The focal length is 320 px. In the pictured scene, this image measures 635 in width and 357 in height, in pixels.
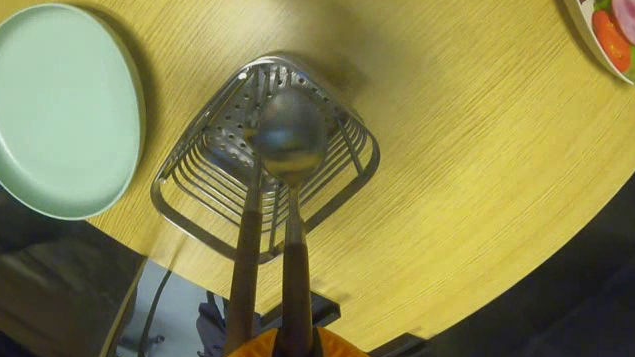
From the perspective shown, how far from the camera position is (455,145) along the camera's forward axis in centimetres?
24.3

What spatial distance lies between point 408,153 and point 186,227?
198 millimetres

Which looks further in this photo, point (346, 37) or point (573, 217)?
point (573, 217)

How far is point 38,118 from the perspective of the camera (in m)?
0.199

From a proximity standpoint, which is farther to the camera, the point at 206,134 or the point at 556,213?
the point at 556,213

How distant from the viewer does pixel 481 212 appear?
0.273 meters

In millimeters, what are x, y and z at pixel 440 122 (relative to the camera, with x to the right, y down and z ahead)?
(95, -50, 234)

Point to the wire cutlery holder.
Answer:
[213,183]

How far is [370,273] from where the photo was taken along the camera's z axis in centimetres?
29.4

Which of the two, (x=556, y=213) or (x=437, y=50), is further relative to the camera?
(x=556, y=213)

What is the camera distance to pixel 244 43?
0.201m

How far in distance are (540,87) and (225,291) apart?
37.4 cm

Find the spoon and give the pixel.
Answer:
[291, 132]

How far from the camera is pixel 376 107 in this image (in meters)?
0.227

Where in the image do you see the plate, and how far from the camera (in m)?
(53, 106), 0.199 m

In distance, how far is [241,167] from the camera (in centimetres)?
24.0

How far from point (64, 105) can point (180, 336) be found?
1623 millimetres

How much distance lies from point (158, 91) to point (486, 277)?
382mm

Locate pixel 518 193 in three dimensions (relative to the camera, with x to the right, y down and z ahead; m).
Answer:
(0.195, 0.013, 0.267)

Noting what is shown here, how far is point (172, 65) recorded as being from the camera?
0.669 ft
